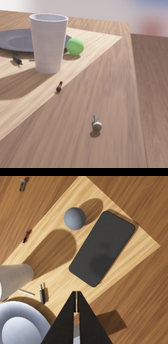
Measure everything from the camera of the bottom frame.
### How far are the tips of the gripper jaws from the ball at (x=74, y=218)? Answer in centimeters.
12.8

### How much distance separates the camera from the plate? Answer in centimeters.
28.8

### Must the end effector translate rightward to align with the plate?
no

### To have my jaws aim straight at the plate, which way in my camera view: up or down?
down

